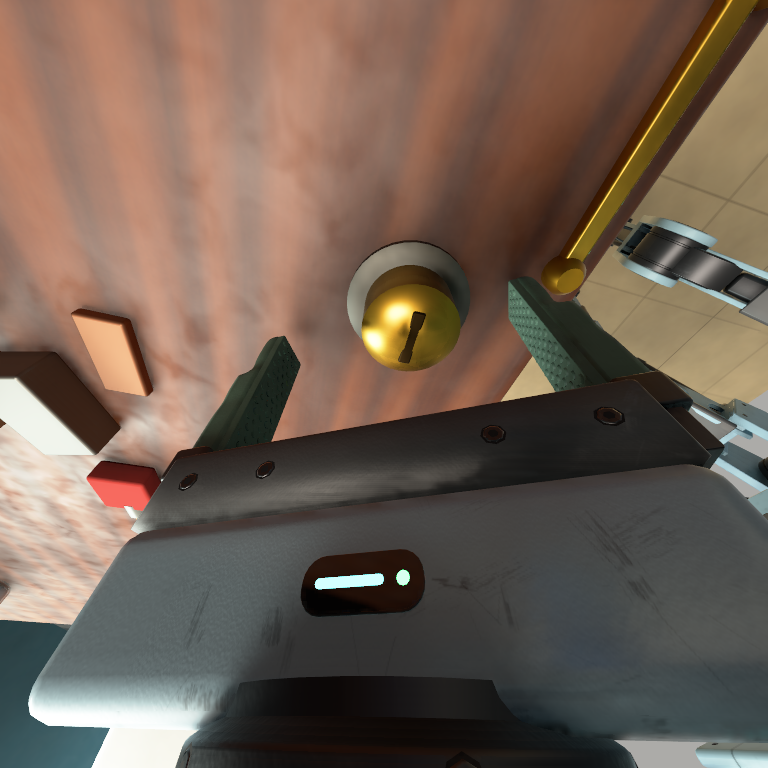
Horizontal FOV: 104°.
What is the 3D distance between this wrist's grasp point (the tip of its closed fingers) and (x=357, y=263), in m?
0.039

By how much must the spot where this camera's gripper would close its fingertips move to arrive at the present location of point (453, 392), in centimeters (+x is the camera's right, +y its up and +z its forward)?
(4.4, -3.5, 6.1)

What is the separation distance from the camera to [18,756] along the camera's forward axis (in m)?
1.226

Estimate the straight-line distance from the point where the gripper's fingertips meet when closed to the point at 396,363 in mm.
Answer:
19

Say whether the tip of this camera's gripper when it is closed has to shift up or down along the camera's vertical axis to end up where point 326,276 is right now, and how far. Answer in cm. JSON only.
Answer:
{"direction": "up", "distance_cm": 2.9}

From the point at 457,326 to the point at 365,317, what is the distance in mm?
44

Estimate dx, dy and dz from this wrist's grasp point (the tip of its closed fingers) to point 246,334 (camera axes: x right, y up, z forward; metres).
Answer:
(-0.089, 0.002, 0.033)

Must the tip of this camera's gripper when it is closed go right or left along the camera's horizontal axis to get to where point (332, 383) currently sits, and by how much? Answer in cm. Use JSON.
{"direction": "left", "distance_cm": 4.1}

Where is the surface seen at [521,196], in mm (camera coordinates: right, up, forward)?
(62, 85, 134)

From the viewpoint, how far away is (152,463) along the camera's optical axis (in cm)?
27.2

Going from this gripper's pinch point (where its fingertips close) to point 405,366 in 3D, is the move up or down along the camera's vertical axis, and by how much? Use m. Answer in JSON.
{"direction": "down", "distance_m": 0.020}

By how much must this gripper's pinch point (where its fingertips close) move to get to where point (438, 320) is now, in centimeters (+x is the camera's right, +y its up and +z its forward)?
(2.0, 0.0, -1.6)

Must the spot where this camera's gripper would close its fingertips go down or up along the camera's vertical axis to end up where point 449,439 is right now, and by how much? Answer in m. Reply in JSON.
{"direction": "down", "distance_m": 0.040}

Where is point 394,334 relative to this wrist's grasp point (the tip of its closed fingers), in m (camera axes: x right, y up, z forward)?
(0.000, -0.006, -0.012)

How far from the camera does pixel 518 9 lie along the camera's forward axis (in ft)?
0.328

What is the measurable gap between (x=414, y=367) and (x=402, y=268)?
0.049 meters

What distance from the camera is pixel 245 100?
4.54 inches

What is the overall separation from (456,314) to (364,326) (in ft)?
0.142

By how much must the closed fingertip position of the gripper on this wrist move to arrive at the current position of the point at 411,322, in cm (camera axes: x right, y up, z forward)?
(0.8, -0.1, -1.6)

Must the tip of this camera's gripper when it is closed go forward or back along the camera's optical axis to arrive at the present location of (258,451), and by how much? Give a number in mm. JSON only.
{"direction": "back", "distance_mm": 77}
